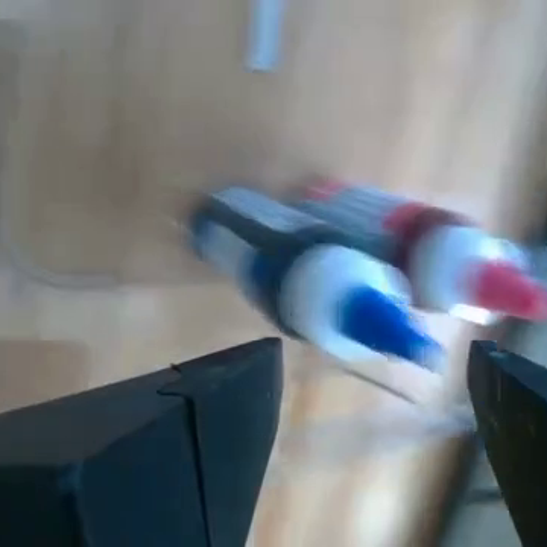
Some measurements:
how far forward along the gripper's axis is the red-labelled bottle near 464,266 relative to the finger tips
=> 4.1 cm in the pointing direction.
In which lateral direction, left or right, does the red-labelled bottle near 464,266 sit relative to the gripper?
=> My answer: right.
